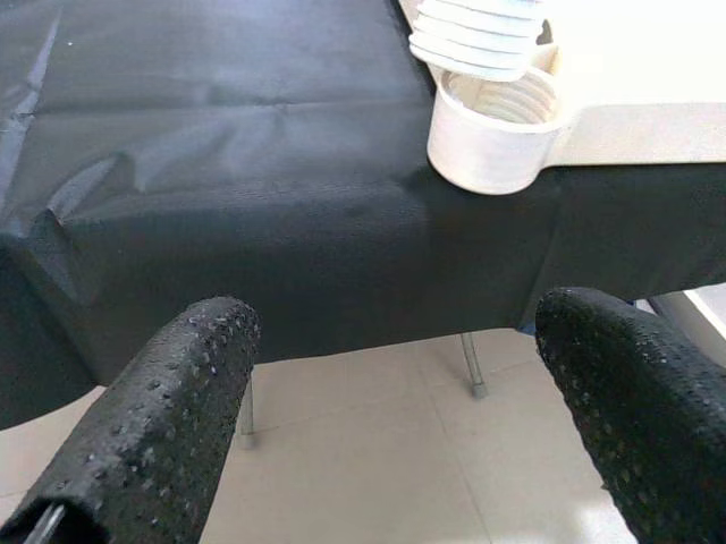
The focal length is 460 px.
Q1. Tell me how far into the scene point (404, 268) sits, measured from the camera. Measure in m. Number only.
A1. 0.277

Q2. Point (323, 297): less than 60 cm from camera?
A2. Yes.

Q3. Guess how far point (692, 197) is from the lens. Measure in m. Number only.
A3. 0.291

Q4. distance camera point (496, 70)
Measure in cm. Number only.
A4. 21.6

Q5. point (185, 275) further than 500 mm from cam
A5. No.

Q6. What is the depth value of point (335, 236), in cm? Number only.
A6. 25.3

